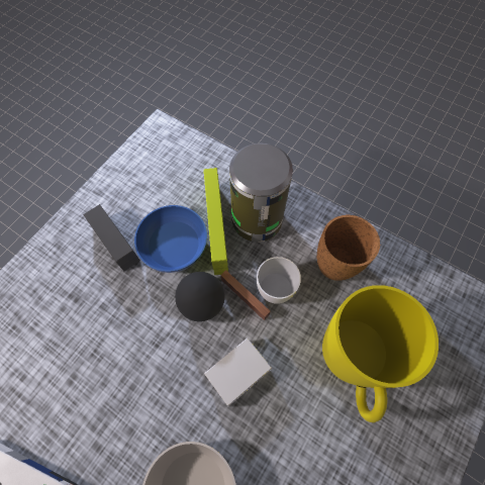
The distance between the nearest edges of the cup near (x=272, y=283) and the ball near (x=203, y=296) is 3.8 centimeters.
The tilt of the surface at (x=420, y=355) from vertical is 3°.
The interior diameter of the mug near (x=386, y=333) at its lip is 8.3 centimeters.
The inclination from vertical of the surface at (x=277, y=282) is 90°.
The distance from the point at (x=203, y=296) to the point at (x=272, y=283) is 9.8 centimeters.
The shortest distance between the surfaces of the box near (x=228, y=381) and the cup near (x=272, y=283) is 4.8 centimeters.
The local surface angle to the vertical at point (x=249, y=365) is 90°.
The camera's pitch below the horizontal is 66°.
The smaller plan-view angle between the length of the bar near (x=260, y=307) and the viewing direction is 46°.
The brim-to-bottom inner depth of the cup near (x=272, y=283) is 4.0 centimeters.
